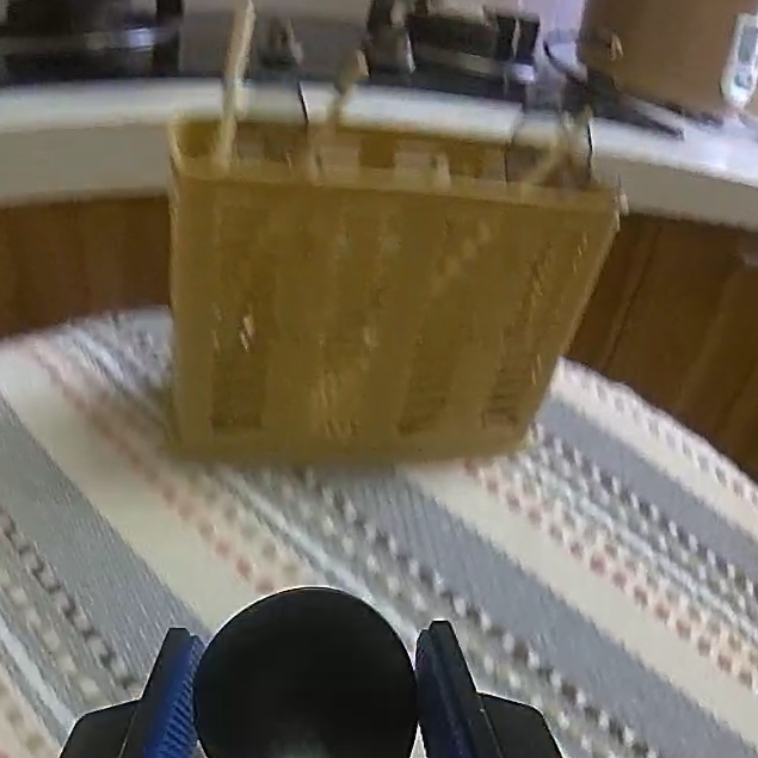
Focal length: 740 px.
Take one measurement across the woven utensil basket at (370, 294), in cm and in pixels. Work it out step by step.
Real size ≈ 15.5 cm
Opposite edges: (387, 461), (394, 131)
Size in the image = √((394 - 387)² + (461 - 131)²) = 330 px
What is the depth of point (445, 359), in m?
0.318
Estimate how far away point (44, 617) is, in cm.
26.9
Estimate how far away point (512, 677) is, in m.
0.275
